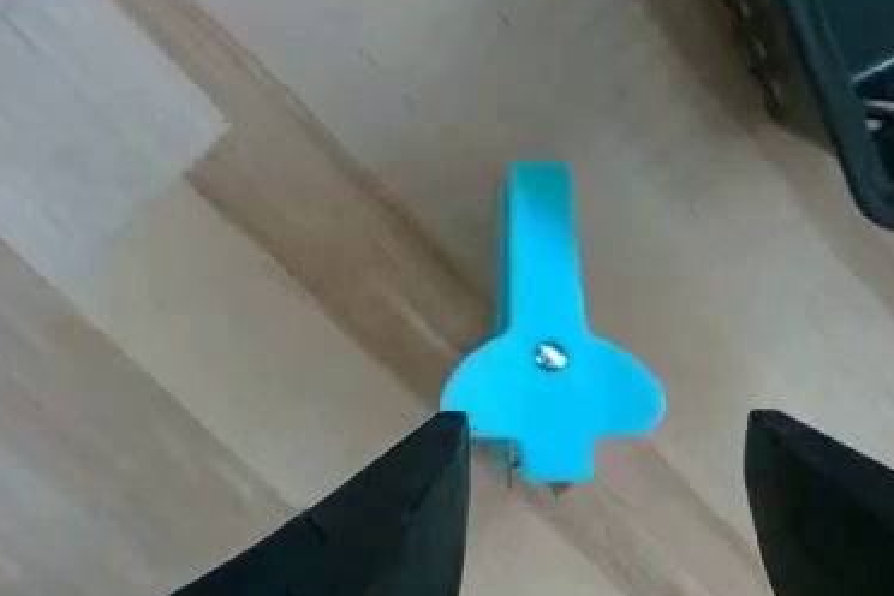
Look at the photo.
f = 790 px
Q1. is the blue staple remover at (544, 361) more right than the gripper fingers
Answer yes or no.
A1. no

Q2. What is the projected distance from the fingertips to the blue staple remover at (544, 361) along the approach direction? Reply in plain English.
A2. Around 2.0 cm forward.

